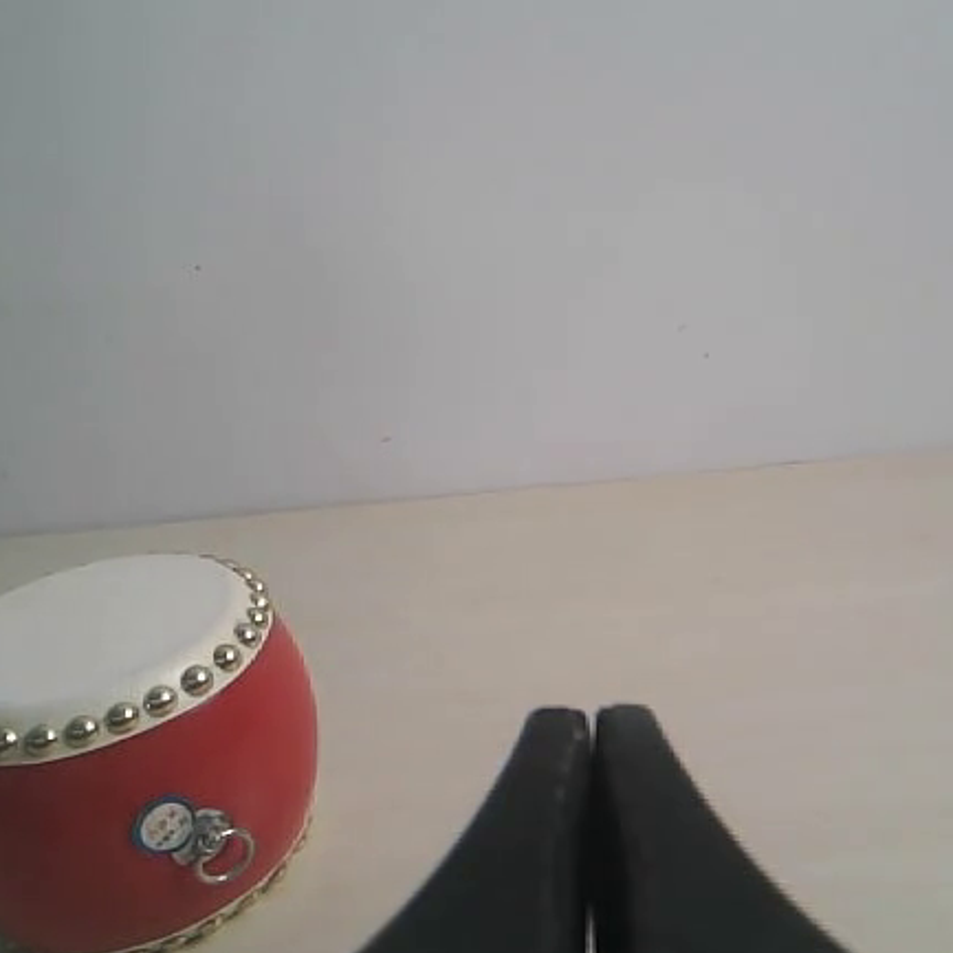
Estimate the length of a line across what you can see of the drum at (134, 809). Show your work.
True span ≈ 14.3 cm
Opposite edges: (44, 577), (186, 942)
Apparent span = √((186 − 44)² + (942 − 577)²) = 392 px
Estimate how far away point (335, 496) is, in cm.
71.4
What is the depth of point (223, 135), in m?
0.61
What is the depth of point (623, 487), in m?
0.70
